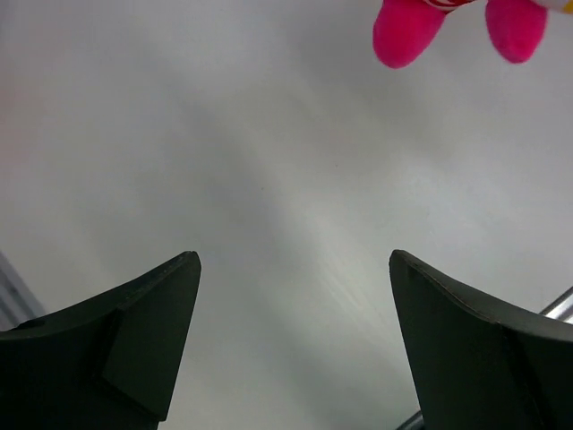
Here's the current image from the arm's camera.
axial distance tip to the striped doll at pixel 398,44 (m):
0.133
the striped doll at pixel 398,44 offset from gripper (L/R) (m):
right: 0.063
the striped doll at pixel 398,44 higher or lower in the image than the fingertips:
higher
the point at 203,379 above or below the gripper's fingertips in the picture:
below
